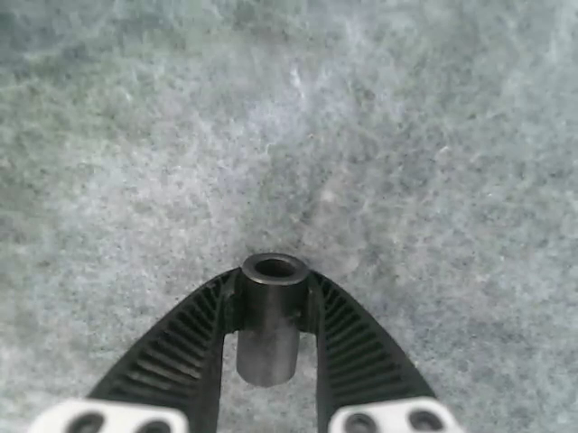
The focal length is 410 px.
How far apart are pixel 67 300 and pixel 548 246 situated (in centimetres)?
15.3

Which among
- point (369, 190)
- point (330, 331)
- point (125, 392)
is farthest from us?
point (369, 190)

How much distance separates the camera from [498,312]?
5.25 inches

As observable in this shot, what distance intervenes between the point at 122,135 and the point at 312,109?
0.184 feet

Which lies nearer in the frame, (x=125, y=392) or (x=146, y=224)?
(x=125, y=392)

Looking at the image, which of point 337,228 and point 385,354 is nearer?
point 385,354

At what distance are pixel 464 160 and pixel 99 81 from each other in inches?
4.28

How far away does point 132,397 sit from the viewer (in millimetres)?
77

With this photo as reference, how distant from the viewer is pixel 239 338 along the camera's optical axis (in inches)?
4.67

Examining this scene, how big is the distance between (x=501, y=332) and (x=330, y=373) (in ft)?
0.253

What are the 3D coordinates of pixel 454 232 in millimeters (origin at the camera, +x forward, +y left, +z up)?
(127, -49, -5)

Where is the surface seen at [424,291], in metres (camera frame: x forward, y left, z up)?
(0.131, -0.041, -0.024)

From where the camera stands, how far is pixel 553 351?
5.40 inches

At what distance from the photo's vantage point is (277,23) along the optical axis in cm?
11.4

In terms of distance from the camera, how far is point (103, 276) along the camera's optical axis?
0.128 m

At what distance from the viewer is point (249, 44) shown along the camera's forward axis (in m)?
0.115

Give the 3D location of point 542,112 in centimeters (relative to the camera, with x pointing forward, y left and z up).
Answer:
(12.0, -7.2, 3.1)

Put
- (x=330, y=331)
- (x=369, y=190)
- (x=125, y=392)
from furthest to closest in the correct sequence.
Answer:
(x=369, y=190) → (x=330, y=331) → (x=125, y=392)

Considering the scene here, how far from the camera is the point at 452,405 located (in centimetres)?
14.0

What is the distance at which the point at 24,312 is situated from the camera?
0.129 m

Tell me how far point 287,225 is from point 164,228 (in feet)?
0.124
